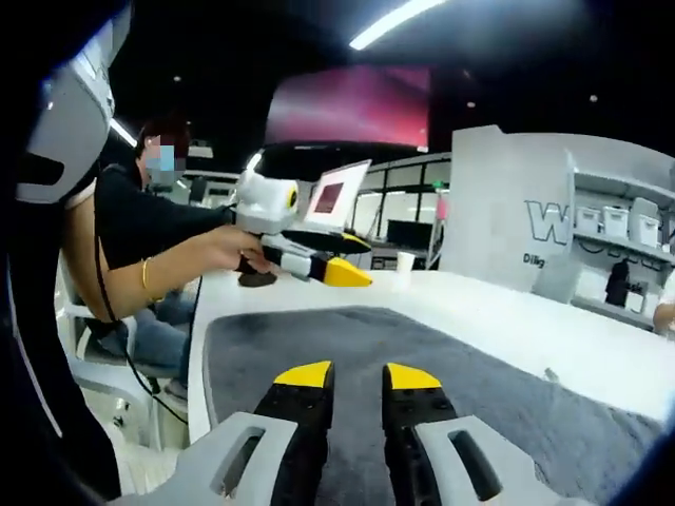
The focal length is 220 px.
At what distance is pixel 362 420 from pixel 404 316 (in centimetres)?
30.2

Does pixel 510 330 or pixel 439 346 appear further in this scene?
pixel 510 330

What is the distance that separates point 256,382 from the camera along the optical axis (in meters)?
0.183

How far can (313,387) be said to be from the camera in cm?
8.3

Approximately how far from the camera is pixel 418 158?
374.9 cm

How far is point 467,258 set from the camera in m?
2.515

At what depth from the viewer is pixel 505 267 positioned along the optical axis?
213.8cm

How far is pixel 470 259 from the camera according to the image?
2.487 m

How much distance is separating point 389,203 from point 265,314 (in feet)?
14.034

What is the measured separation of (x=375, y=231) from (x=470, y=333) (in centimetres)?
433.8

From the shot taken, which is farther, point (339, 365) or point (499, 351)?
point (499, 351)

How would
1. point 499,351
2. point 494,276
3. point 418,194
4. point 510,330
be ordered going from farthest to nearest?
point 418,194 > point 494,276 > point 510,330 > point 499,351

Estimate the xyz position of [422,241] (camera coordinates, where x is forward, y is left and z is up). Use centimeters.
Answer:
(309.8, -105.5, 30.3)

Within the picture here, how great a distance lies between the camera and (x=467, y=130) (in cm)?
238.8

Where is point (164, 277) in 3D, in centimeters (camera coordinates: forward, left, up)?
(20.9, 23.3, -1.9)

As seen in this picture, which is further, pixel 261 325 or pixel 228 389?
pixel 261 325

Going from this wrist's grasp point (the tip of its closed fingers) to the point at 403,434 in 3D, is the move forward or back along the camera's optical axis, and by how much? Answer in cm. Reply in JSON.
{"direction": "back", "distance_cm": 7.4}

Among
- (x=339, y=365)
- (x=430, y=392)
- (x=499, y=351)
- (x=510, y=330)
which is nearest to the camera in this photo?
(x=430, y=392)

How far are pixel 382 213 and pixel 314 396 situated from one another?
15.081ft

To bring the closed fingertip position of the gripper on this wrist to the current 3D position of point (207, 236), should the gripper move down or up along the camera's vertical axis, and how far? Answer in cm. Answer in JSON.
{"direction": "up", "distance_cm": 9.0}

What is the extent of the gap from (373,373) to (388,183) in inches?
179.05

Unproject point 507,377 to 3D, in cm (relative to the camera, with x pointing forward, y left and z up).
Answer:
(21.4, -21.3, -15.5)

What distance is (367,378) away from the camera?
0.221m

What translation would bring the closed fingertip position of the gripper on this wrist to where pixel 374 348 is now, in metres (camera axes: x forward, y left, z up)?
(0.168, -0.025, -0.064)

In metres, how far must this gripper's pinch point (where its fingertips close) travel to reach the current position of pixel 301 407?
0.066

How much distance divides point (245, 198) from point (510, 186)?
2855 millimetres

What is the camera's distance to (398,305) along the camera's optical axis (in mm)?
523
